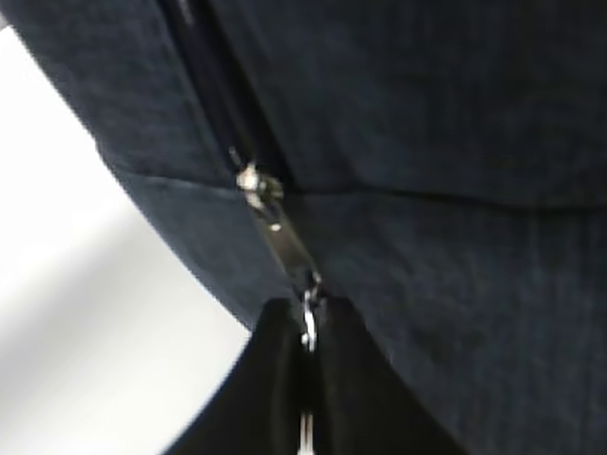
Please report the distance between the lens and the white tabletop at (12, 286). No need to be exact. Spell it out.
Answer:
Thirty-two centimetres
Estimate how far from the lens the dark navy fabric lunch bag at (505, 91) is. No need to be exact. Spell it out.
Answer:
Seven centimetres
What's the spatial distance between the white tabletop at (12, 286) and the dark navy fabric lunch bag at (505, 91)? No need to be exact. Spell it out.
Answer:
Twenty-nine centimetres
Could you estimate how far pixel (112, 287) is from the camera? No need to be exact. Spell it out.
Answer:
Twenty-eight centimetres
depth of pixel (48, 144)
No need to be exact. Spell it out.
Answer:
Forty-one centimetres
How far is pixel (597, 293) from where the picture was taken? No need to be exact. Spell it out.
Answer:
Nine centimetres
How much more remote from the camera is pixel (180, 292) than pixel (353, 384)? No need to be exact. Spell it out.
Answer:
Seventeen centimetres
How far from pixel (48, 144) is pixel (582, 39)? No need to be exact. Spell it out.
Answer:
Thirty-eight centimetres
